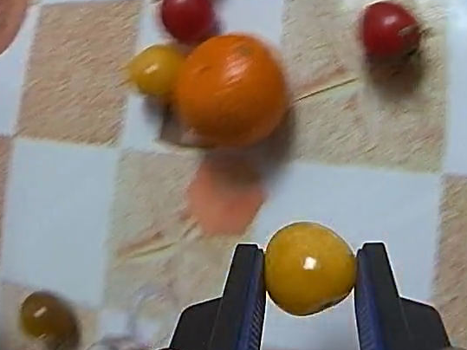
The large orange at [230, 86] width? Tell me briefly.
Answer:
3.7 cm wide.
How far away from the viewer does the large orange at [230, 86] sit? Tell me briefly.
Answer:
About 16.7 cm.
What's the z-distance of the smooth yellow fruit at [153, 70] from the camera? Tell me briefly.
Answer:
Maybe 19.3 cm.
